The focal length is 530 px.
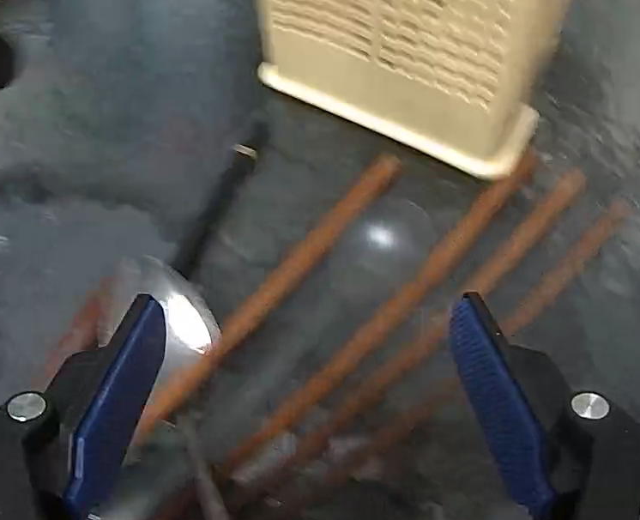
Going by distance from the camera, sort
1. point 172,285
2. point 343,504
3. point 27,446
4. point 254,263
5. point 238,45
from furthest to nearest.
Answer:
point 238,45 > point 254,263 > point 172,285 > point 343,504 > point 27,446

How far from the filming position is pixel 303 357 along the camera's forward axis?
0.18 meters

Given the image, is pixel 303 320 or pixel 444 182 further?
pixel 444 182

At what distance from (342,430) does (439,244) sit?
8.4 cm

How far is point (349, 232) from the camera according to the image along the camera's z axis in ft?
0.69

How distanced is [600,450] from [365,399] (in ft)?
0.35

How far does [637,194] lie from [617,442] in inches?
7.61

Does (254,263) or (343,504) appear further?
(254,263)

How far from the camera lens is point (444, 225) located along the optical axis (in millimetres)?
212

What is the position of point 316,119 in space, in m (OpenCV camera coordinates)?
(-0.001, -0.068, 0.249)

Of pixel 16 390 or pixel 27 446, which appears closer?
pixel 27 446

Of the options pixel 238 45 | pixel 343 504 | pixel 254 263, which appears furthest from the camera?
pixel 238 45

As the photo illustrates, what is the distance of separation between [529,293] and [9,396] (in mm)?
199

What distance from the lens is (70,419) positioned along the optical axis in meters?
0.07

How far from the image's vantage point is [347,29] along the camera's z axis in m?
0.21

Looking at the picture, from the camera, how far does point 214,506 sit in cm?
14.9

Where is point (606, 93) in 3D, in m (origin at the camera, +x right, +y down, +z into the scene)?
(0.168, -0.090, 0.264)

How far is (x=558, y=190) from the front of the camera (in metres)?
0.22

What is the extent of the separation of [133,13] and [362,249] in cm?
24.5

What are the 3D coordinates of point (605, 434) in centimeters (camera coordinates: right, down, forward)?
(4.3, 2.9, 7.0)

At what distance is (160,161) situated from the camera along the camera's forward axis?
234 mm

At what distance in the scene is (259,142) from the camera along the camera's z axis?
0.24 metres

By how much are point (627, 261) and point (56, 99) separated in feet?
1.00
